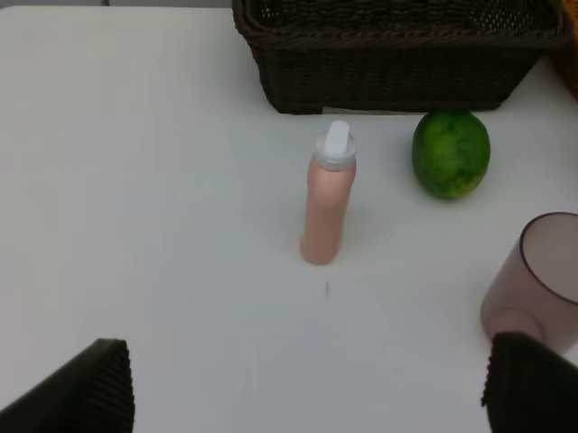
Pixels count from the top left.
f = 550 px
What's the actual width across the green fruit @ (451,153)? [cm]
Around 6.2 cm, I'd say.
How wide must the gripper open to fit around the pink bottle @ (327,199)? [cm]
Maybe 2.9 cm.
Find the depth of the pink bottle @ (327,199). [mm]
Estimated at 368 mm.
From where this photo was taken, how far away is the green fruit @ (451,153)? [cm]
Somewhere near 44.2 cm.
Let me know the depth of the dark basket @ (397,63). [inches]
I'd estimate 18.9 in.
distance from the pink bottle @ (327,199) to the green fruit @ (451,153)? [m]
About 0.133 m, straight-line.
